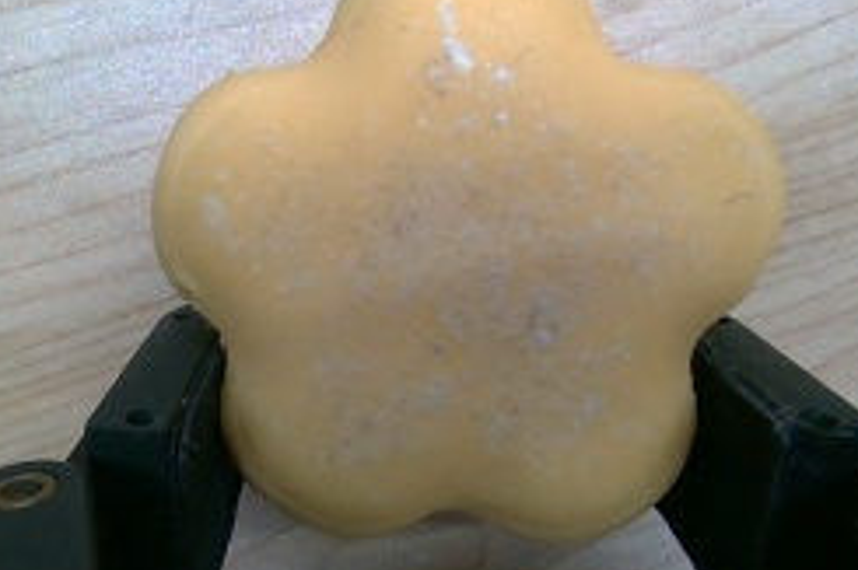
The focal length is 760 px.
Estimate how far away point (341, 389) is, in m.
0.08
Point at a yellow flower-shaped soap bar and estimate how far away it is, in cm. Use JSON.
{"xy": [471, 204], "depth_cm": 7.2}
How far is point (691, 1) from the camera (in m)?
0.10
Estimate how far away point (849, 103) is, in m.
0.10
